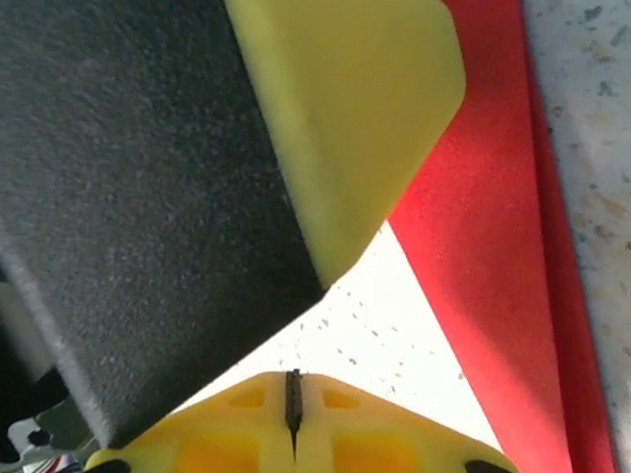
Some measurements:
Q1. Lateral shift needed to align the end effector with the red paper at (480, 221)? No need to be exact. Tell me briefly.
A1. Roughly 4 cm to the right for the red paper at (480, 221).

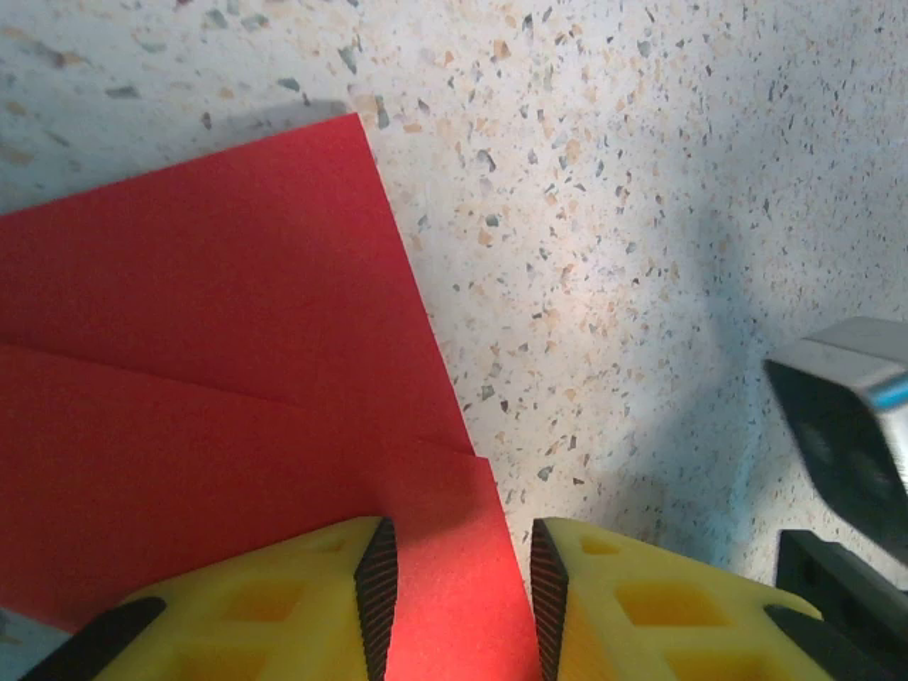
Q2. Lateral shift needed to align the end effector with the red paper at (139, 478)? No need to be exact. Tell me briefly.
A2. Roughly 4 cm to the left for the red paper at (139, 478).

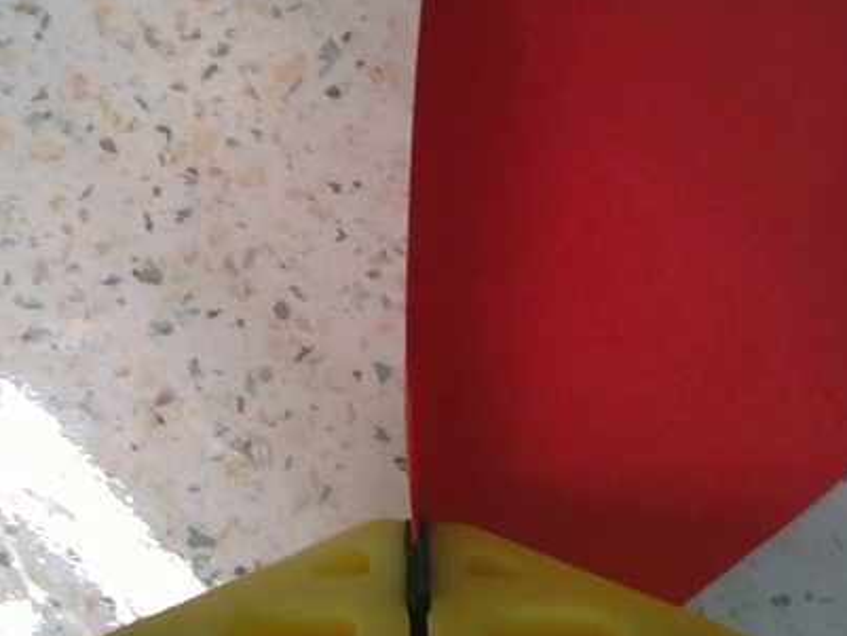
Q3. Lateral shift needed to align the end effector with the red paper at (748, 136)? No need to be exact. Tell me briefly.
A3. Roughly 5 cm to the right for the red paper at (748, 136).

